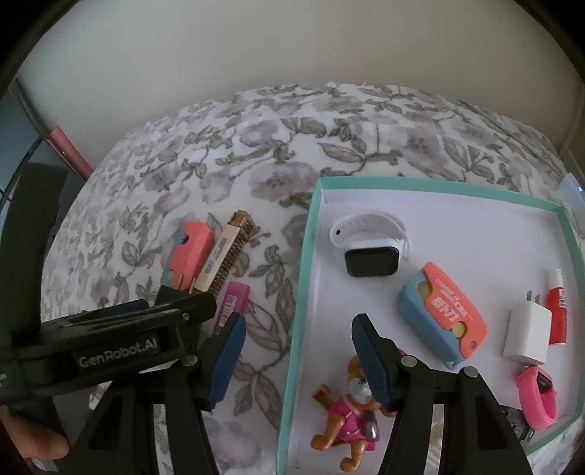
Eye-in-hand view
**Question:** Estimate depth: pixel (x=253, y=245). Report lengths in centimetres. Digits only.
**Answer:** 20.1

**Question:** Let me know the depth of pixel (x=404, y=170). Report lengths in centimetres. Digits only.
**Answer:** 20.1

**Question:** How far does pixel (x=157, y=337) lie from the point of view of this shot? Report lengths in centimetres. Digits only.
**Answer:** 8.1

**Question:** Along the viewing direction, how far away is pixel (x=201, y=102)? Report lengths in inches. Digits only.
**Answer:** 17.5

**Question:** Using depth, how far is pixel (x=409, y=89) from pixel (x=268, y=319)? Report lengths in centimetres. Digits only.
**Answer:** 43.0

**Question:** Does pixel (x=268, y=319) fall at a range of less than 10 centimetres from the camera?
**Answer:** No

